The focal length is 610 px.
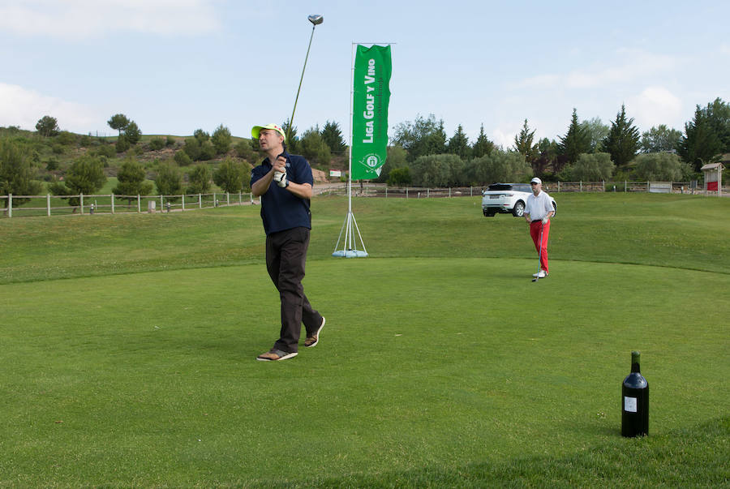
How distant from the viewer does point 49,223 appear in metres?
28.6

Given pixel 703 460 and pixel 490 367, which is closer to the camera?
pixel 703 460

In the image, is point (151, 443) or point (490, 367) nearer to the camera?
point (151, 443)

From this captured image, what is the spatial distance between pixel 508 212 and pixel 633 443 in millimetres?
32062

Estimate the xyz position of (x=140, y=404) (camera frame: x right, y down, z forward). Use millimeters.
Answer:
(-1521, 1084, 4125)

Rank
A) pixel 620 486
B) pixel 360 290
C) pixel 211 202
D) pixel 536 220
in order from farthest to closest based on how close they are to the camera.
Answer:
pixel 211 202 → pixel 536 220 → pixel 360 290 → pixel 620 486

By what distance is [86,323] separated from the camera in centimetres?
728

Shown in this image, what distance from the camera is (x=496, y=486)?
2891mm

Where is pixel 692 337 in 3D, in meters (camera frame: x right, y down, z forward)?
(3.43, 0.98, 6.38)

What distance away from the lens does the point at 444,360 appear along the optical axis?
537 cm

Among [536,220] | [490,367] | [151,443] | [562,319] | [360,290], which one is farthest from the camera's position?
[536,220]

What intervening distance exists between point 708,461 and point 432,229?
24775mm

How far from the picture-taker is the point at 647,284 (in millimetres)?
11172

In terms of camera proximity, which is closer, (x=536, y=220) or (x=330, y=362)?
(x=330, y=362)

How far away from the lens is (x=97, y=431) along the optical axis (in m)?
3.62

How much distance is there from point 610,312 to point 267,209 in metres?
4.86

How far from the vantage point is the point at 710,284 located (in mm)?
11242

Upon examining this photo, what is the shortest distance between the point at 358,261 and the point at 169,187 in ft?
177

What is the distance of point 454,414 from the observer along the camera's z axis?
12.8 feet

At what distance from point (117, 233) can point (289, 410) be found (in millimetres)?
25982

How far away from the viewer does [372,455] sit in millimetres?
3275

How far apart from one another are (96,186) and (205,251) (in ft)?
142

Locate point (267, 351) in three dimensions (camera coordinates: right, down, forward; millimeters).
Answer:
(-938, 1027, 5836)
